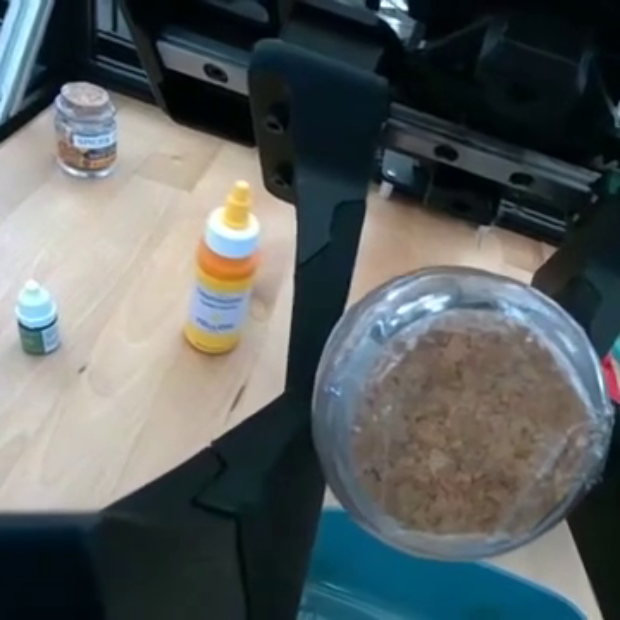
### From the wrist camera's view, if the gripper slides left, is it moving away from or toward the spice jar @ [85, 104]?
toward

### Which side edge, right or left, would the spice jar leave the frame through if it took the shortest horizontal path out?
left

